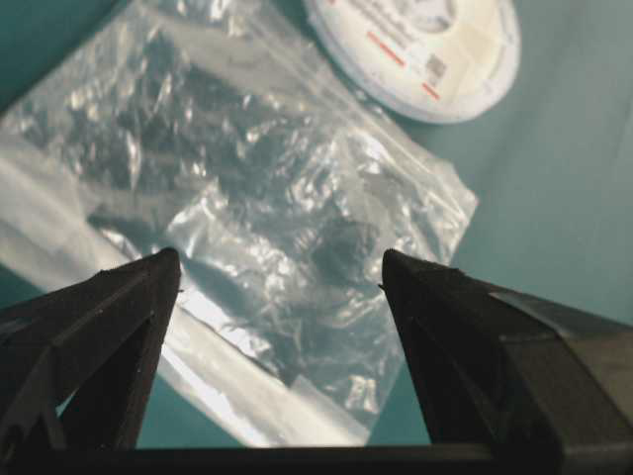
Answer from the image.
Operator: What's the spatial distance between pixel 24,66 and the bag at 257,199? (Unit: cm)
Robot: Just about 12.8cm.
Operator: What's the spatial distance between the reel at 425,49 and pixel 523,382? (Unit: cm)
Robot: Just about 36.9cm.
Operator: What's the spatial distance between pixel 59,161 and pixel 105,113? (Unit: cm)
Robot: Just about 3.4cm.
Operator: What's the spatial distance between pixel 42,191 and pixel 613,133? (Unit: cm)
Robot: Just about 43.9cm.
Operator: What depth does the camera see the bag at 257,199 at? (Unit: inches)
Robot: Somewhere near 12.9in.
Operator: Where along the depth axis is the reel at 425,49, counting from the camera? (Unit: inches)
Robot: It's 16.3in away.
